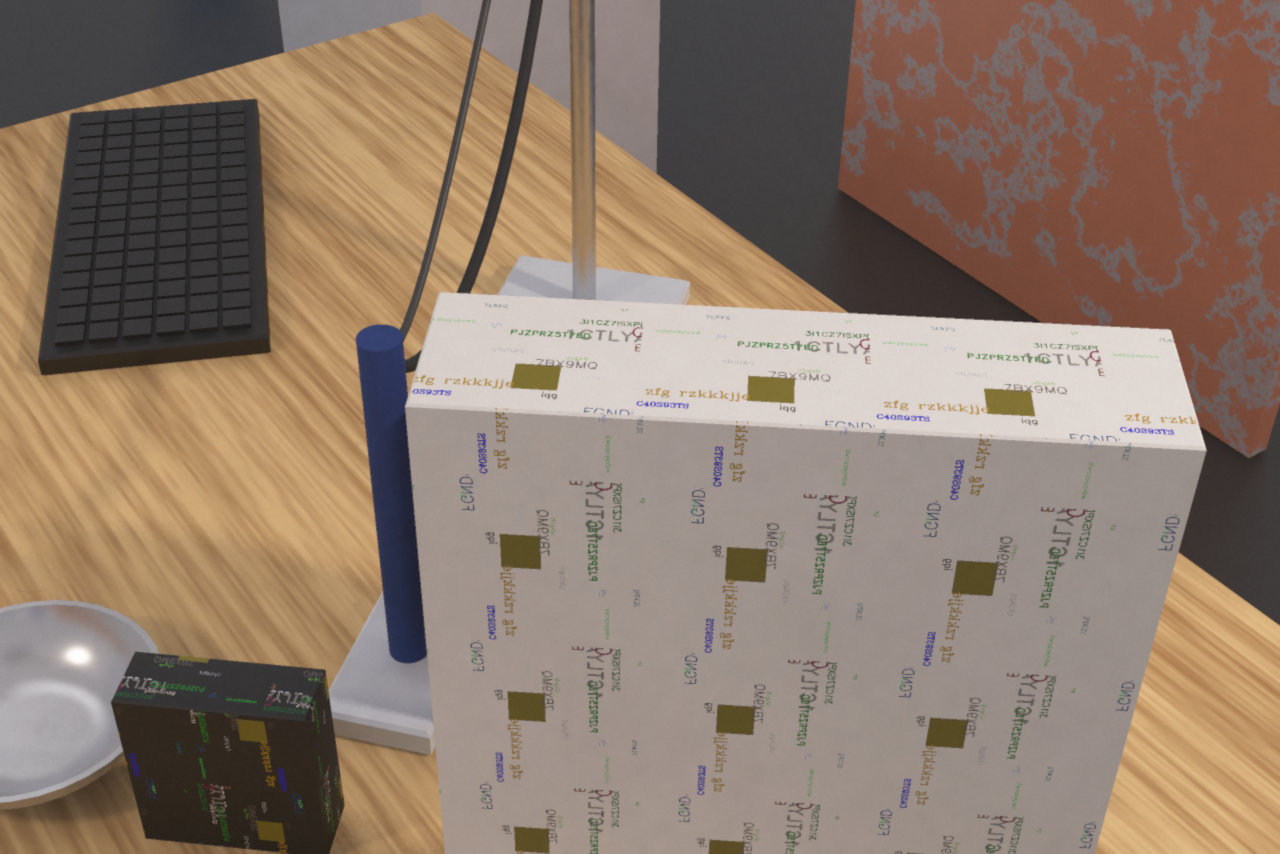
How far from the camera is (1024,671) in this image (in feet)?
1.706

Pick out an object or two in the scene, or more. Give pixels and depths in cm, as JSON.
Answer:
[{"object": "box", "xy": [230, 752], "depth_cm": 69.4}]

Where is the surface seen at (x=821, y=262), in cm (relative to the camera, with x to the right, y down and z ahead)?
(24.7, -22.4, 234.8)

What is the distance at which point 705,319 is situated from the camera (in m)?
0.508

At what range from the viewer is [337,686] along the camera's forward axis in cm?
78.7

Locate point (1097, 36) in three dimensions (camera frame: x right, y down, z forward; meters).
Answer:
(0.526, -0.449, 1.988)

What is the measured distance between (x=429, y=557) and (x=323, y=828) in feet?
0.836

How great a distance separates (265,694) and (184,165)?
0.567 m

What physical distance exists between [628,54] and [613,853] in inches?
70.28

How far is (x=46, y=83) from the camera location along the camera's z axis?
2.730 m

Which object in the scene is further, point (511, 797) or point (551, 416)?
point (511, 797)

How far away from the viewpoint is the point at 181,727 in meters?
0.688

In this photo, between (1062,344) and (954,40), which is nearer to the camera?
(1062,344)

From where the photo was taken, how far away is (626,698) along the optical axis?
540 millimetres

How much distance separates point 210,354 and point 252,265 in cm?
8.2

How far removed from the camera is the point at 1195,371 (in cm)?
204.2

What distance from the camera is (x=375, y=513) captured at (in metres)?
0.749

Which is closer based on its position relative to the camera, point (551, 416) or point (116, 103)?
point (551, 416)
